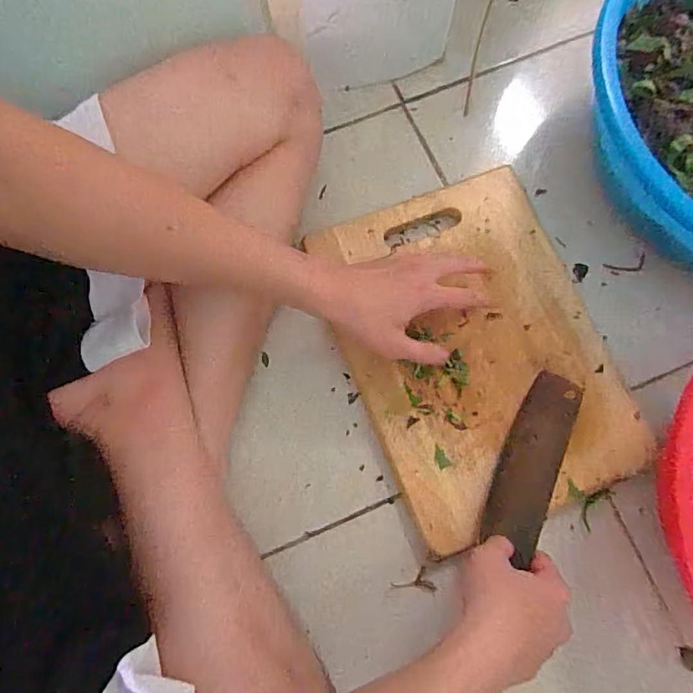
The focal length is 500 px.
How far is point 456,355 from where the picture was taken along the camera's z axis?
49.9 cm

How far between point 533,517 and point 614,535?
0.325 ft

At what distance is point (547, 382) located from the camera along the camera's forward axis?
0.489 metres

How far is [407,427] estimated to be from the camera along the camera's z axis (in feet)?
1.589

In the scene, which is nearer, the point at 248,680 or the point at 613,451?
the point at 248,680

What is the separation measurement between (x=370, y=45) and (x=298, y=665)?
1.910 feet

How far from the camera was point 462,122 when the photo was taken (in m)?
0.589

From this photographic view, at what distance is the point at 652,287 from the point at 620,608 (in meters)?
0.318

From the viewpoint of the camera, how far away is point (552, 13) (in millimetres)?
614

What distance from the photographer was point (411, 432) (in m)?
0.483

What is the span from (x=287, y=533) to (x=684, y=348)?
1.513ft

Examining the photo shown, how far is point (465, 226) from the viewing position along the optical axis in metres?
0.535

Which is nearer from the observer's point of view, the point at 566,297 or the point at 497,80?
the point at 566,297

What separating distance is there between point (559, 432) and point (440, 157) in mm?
328

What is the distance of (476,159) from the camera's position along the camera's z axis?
0.576 meters

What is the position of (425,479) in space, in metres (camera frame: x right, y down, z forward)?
(0.075, 0.126, 0.475)

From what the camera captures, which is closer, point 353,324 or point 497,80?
point 353,324

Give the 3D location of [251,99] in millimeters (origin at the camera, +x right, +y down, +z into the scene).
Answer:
(-81, -209, 425)

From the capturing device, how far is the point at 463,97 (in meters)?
0.595

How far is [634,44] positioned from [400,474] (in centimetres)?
48.3

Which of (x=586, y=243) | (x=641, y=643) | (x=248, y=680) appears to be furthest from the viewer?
(x=586, y=243)

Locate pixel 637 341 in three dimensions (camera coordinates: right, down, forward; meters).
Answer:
(0.328, -0.006, 0.566)

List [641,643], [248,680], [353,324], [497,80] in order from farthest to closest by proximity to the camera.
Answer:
[497,80], [641,643], [353,324], [248,680]
